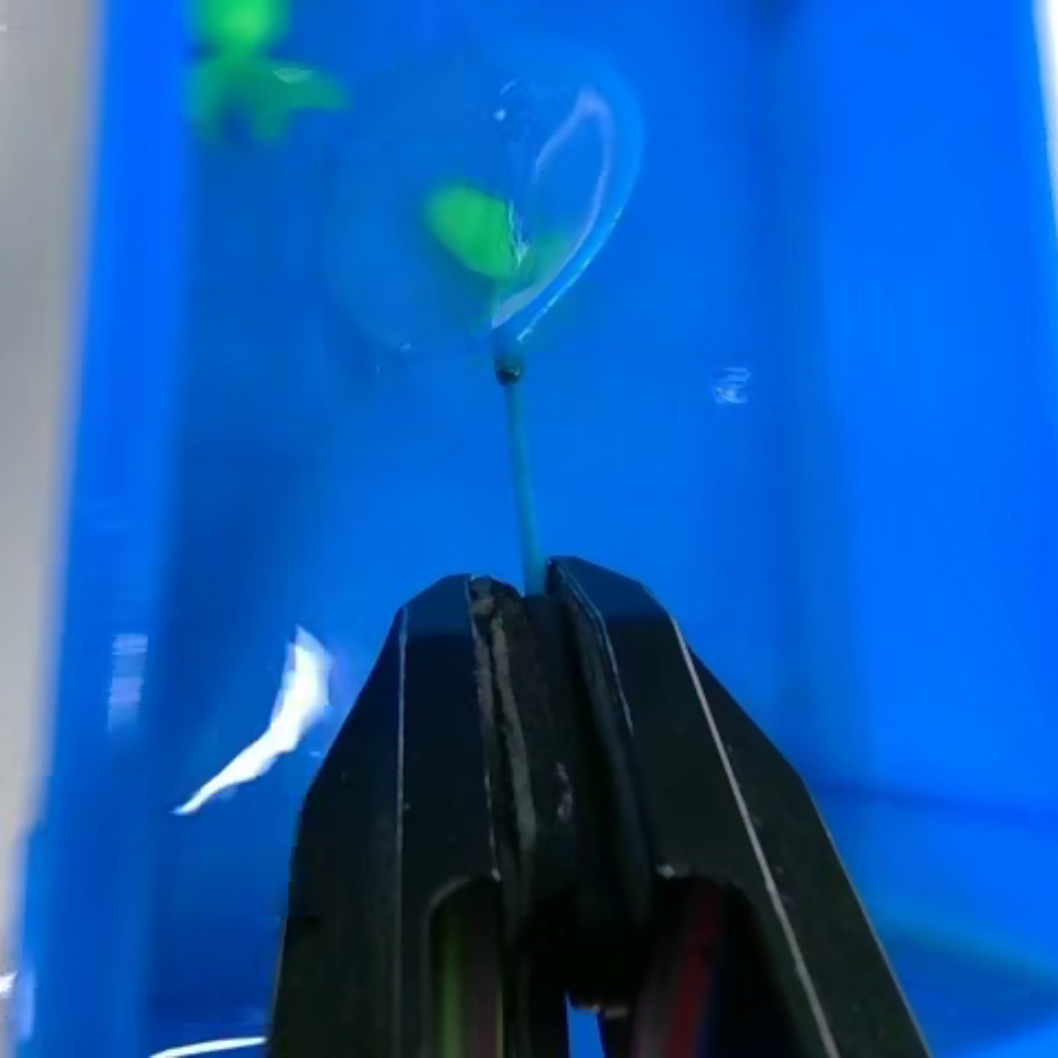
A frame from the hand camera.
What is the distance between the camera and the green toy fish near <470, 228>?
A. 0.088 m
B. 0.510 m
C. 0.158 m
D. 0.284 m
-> C. 0.158 m
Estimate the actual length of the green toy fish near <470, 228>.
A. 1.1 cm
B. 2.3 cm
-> B. 2.3 cm
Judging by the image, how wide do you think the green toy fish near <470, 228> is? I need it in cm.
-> 1.4 cm
